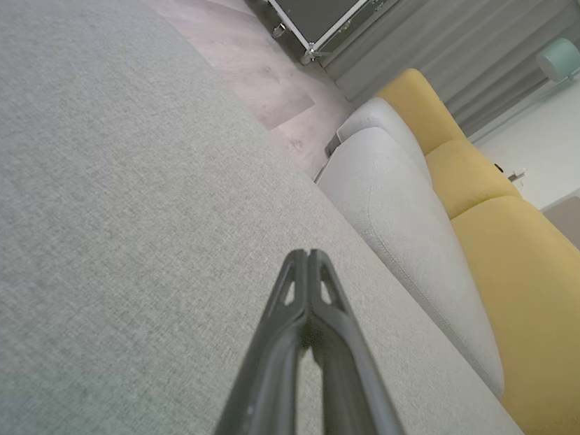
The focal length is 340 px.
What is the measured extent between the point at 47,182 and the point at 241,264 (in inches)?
4.12

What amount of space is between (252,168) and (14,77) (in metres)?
0.16

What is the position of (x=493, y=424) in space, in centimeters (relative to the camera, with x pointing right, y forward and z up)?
(24.4, 38.0, -24.8)

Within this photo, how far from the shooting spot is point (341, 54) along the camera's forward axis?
3312 millimetres

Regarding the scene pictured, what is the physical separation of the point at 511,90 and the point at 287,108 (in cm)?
256.1

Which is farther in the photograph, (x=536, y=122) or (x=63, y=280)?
(x=536, y=122)

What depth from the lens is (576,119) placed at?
2.15 m

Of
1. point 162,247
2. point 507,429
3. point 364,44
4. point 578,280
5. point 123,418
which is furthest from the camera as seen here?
point 364,44

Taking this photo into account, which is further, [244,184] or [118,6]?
[118,6]

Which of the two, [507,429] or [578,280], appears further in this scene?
[578,280]

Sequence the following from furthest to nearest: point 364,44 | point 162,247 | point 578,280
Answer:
1. point 364,44
2. point 578,280
3. point 162,247

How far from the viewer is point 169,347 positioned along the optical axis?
14.6cm

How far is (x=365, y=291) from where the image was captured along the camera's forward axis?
0.32 m

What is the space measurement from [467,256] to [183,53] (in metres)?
1.28

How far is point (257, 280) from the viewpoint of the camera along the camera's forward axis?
212 mm

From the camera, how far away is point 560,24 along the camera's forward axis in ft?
9.27

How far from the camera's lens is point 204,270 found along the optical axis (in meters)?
0.18

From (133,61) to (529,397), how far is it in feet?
3.13

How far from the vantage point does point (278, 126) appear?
4.950 ft

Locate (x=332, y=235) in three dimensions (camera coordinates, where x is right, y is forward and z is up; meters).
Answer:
(0.043, 0.342, -0.018)

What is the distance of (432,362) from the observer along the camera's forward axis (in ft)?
1.11

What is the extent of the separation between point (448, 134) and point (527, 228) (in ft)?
5.05

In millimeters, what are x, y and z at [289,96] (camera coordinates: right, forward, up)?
(-3, 1894, 658)
